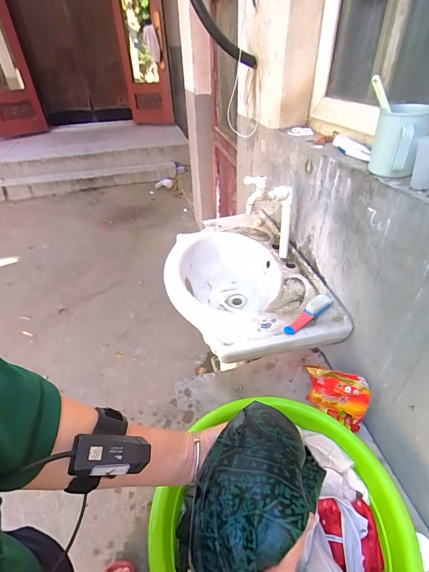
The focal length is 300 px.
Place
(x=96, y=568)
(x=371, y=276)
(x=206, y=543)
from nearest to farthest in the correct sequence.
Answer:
(x=206, y=543)
(x=371, y=276)
(x=96, y=568)

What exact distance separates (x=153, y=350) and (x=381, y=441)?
123.2cm

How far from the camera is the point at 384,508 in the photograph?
1.696 feet

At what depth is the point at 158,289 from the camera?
208.8 centimetres

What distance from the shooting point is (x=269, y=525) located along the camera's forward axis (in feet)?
0.904

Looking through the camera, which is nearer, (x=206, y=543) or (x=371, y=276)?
(x=206, y=543)

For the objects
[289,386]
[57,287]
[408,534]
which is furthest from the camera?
[57,287]

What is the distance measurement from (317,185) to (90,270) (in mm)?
1979

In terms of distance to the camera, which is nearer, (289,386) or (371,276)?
(371,276)

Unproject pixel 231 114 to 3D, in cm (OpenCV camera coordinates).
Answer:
(6.8, -69.6, 123.3)

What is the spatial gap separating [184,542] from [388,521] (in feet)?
1.142

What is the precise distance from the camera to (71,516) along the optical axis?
3.667ft

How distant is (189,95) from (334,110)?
1.426 m

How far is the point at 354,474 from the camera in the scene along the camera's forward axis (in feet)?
1.909

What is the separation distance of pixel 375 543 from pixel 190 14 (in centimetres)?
216.4

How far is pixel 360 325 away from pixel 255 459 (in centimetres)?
50.6

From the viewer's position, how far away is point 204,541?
0.963ft

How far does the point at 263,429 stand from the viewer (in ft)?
1.138

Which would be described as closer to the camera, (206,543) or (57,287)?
(206,543)

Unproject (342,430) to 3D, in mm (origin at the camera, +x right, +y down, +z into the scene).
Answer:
(256, 289, 609)

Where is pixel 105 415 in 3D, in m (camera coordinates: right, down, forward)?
(-0.121, 0.144, 0.338)

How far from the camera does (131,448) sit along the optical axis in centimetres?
29.6

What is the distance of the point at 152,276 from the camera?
218.4 cm
